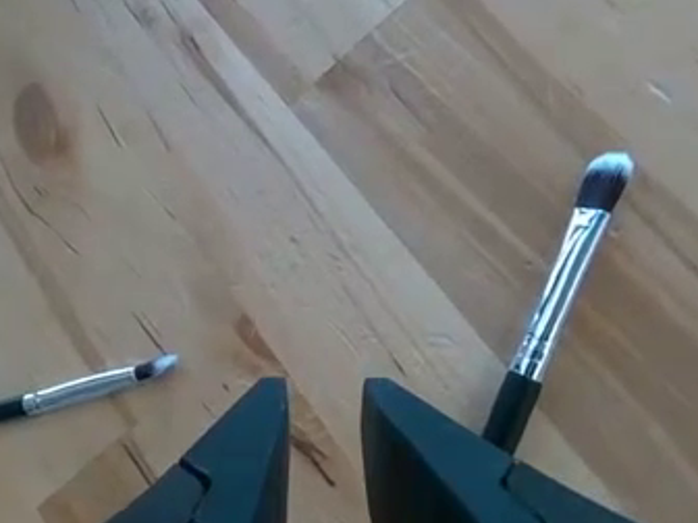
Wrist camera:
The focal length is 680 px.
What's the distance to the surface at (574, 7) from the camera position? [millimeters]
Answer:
about 171 millimeters
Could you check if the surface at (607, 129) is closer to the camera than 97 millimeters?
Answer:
nope
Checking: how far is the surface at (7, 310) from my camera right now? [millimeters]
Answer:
about 200 millimeters
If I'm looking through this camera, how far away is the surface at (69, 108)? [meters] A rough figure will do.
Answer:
about 0.21 meters
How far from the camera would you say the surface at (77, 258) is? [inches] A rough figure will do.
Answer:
about 8 inches
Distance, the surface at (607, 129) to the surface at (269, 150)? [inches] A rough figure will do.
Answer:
about 3 inches
